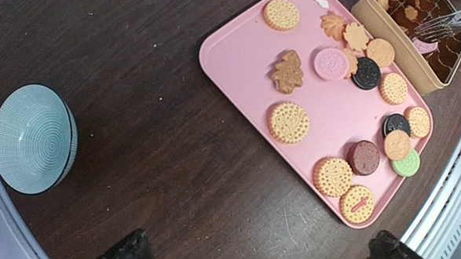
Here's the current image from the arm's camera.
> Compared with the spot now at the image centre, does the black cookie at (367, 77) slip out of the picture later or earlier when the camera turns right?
later
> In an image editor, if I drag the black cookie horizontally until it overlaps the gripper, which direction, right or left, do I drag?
left
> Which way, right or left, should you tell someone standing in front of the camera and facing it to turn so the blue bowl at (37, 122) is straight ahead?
right
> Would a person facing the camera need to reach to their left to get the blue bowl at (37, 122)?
no
